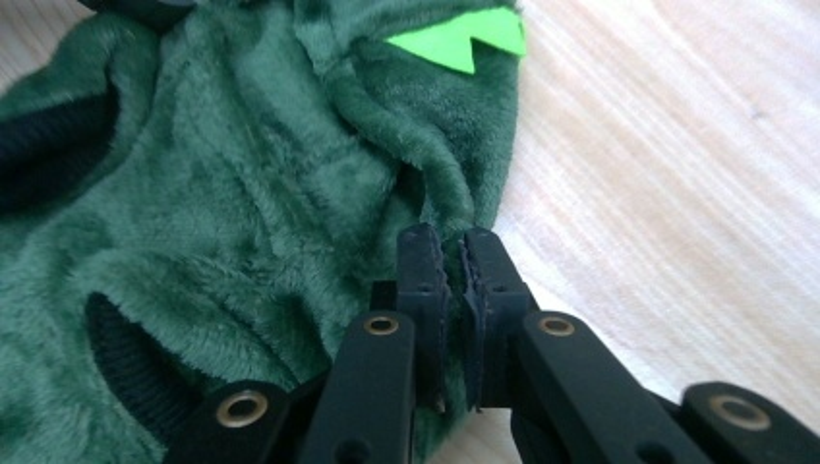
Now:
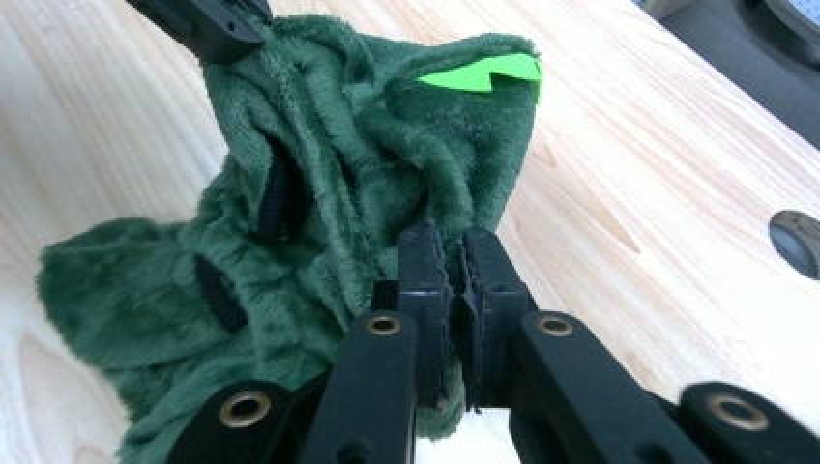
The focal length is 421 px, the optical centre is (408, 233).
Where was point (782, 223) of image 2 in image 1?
out of view
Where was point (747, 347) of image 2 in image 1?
out of view
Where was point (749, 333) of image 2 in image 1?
out of view
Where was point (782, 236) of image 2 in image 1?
out of view
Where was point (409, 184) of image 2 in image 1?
moved
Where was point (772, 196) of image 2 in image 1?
out of view
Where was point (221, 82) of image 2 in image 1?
moved
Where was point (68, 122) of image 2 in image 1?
out of view
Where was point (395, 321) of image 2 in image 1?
on the gripper
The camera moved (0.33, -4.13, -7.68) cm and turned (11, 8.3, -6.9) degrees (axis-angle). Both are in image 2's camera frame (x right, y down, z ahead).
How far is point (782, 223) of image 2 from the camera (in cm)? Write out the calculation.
Match in image 1: out of view, so can't triangulate
Estimated depth ~ 26.9 cm
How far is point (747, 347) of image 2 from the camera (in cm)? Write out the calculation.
Match in image 1: out of view, so can't triangulate
Estimated depth ~ 22.7 cm
